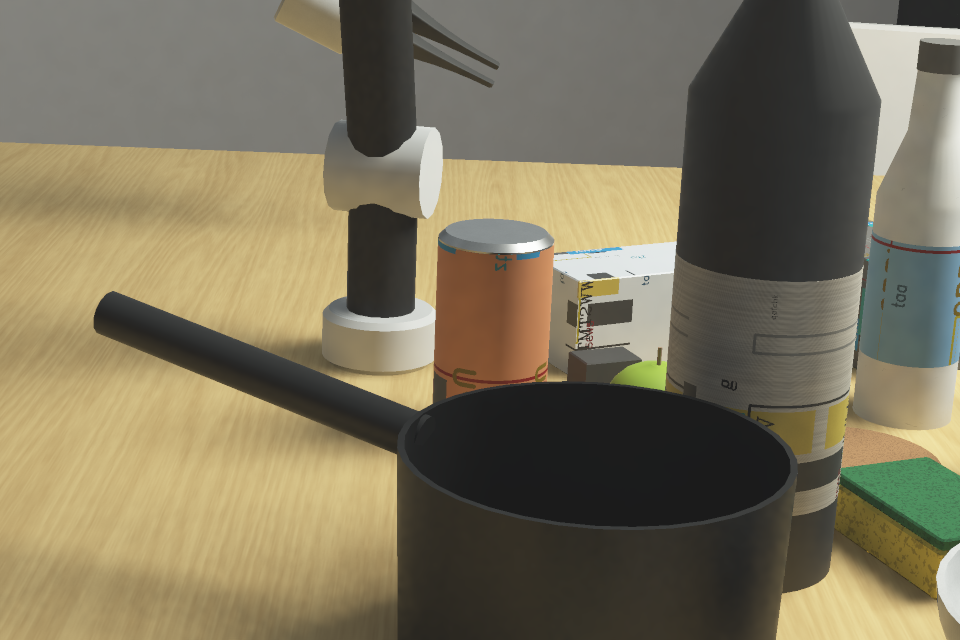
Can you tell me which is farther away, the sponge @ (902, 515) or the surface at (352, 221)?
The surface at (352, 221)
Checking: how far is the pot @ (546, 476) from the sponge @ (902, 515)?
17.6 cm
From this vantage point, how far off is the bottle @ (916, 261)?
101.1 cm
